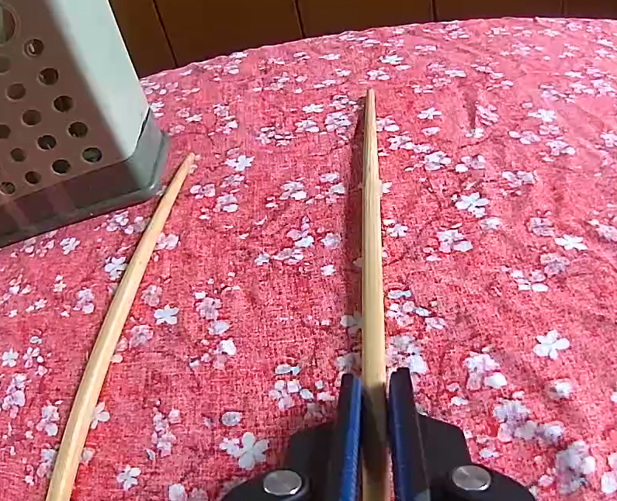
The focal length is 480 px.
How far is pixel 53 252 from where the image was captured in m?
0.210

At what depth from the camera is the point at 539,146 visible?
0.618 ft

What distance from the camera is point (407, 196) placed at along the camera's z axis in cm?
18.2

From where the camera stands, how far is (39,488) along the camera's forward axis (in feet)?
0.420

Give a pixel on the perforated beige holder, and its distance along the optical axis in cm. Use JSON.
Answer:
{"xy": [5, 91], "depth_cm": 16.7}

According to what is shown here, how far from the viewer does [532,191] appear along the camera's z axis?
17.1cm

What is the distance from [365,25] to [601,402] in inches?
52.71

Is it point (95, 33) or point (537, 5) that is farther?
point (537, 5)

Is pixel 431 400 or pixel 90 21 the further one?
pixel 90 21

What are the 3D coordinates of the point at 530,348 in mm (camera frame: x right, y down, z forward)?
(64, 28, 126)

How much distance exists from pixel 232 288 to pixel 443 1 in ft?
4.332

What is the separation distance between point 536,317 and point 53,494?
0.163 m

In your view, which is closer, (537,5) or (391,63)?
(391,63)

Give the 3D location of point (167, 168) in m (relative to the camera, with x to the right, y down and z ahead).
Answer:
(-0.072, -0.041, 0.232)

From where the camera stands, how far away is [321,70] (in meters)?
0.269

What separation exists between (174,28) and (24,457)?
4.337 ft

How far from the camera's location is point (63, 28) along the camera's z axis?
0.153m

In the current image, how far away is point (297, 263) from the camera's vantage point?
0.170 meters
